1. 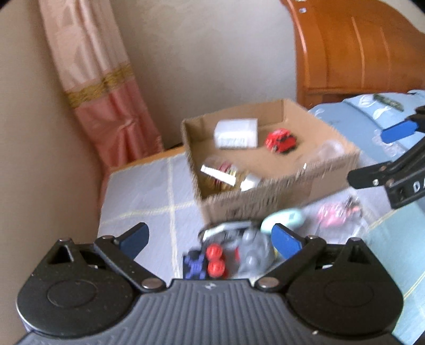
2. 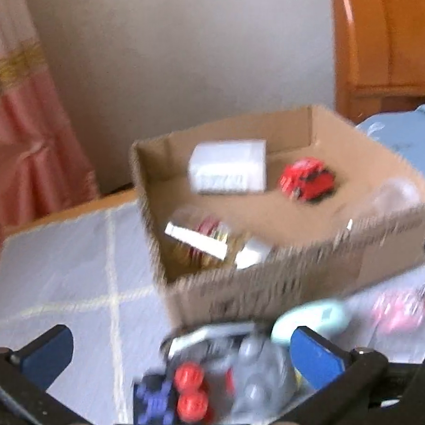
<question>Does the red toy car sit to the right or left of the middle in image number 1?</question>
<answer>right</answer>
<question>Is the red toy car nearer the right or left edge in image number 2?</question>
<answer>right</answer>
